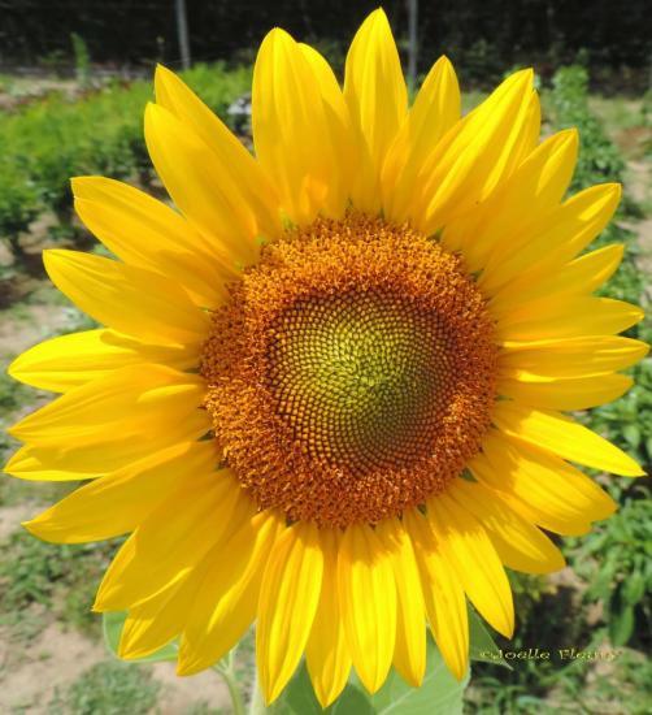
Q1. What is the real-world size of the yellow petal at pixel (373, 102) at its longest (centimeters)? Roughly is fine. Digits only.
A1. 5

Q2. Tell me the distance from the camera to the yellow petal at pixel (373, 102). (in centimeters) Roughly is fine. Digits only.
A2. 32

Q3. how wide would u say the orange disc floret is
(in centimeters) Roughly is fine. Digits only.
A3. 8

